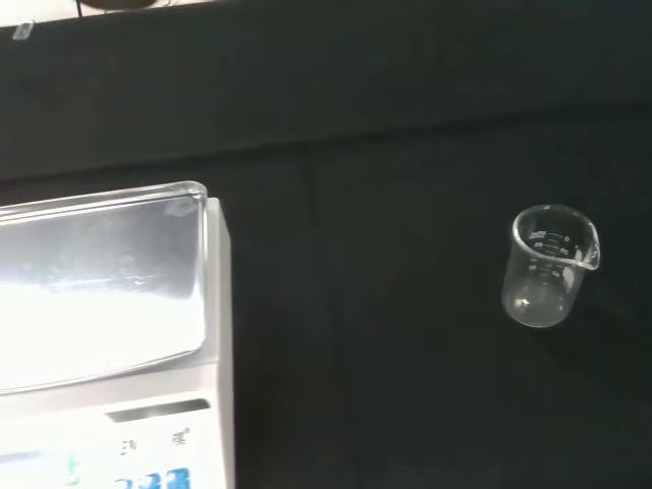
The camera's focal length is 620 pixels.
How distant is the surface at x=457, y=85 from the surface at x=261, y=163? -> 23.6 centimetres.
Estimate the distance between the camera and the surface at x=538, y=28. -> 74.6 centimetres.
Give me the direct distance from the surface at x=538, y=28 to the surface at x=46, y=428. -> 67.0 centimetres.
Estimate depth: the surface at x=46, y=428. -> 36.6 centimetres.
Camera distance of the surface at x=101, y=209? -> 46.3 centimetres.
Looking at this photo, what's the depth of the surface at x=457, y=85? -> 67.5 centimetres.
